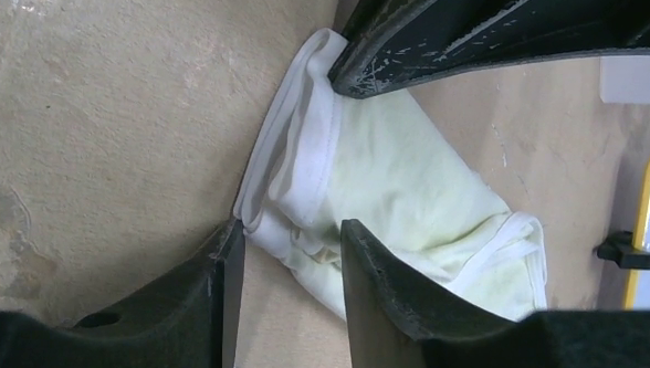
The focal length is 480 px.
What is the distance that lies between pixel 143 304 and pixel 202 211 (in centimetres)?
6.6

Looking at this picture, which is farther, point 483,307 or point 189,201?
point 483,307

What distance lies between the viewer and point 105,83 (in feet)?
0.39

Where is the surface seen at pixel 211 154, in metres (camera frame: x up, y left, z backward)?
(0.009, 0.034, -0.143)

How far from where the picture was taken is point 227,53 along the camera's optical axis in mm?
141

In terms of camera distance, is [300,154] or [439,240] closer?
[300,154]

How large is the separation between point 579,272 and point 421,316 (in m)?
0.35

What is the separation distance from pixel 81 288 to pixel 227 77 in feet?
0.24

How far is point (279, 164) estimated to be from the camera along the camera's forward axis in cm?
14.9

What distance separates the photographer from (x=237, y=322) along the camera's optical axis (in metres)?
0.12

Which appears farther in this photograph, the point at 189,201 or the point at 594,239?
the point at 594,239

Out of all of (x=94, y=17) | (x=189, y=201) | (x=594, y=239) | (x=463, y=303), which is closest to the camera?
(x=463, y=303)

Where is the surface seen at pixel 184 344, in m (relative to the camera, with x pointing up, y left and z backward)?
(-0.023, 0.020, -0.068)

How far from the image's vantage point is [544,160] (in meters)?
0.30

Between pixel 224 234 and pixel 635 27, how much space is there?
12.3cm

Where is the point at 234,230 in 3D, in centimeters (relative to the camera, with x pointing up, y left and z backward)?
(-1.3, 2.5, -12.9)

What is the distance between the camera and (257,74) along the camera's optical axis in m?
0.15

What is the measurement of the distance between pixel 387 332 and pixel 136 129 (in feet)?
0.29

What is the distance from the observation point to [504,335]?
40mm

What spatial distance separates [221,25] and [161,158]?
0.140ft

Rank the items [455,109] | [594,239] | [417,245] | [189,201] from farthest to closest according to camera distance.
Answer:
[594,239]
[455,109]
[417,245]
[189,201]

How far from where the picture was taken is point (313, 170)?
149mm

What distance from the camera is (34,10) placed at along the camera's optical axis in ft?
0.35
